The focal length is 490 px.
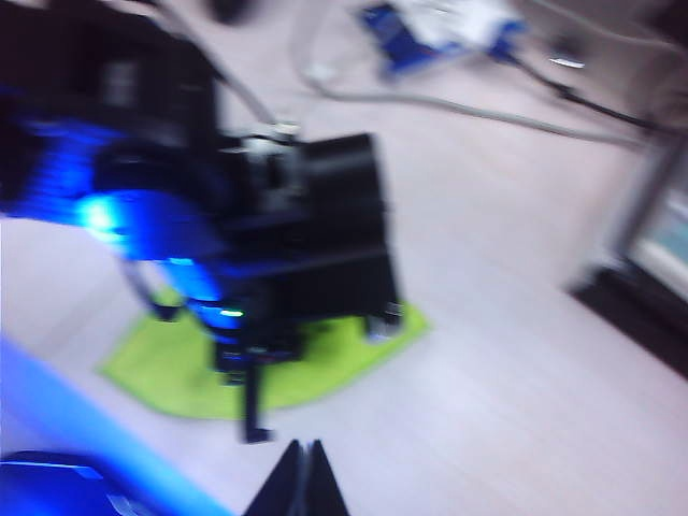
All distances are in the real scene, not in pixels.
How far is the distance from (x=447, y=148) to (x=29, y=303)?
1.315 feet

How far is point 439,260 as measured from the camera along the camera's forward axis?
18.07 inches

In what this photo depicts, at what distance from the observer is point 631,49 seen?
1.748 ft

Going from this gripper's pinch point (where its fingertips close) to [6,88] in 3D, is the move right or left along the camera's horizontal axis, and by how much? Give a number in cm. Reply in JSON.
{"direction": "left", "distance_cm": 7.6}

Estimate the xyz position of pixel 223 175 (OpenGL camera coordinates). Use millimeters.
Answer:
(-44, 28, -170)

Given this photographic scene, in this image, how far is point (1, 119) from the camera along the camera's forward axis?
12.6cm

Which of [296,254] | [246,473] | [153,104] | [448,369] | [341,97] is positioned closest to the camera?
[153,104]

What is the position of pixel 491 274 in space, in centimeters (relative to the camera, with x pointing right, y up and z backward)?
(13.4, -1.7, -46.4)

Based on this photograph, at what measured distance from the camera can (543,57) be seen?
0.581 m

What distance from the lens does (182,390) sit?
0.372 metres

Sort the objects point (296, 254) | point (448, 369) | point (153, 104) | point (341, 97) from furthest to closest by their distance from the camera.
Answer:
1. point (341, 97)
2. point (448, 369)
3. point (296, 254)
4. point (153, 104)

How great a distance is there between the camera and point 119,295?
0.392 meters

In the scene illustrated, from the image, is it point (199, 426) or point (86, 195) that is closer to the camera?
point (86, 195)

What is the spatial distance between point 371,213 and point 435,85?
0.385 metres

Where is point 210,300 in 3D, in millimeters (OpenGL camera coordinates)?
(-70, -22, -243)

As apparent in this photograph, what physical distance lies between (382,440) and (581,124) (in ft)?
1.359

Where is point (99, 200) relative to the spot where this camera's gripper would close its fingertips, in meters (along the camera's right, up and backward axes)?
(-0.065, 0.054, -0.049)

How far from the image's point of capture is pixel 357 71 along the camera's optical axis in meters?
0.525

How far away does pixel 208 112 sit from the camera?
0.166 metres

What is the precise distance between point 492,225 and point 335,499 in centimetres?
43.7

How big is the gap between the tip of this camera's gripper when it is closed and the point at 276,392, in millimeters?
301

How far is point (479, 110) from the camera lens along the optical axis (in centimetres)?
53.6

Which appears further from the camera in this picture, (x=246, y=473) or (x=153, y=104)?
(x=246, y=473)

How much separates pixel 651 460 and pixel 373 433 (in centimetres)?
25.1

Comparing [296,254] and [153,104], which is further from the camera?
[296,254]

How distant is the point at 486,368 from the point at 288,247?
0.282 meters

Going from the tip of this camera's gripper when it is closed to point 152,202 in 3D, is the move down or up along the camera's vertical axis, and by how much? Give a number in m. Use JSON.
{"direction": "up", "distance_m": 0.054}
